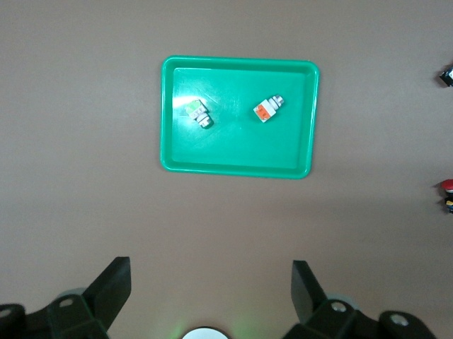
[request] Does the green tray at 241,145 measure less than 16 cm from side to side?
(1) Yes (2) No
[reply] (2) No
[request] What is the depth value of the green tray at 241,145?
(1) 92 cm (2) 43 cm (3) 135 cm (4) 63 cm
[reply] (4) 63 cm
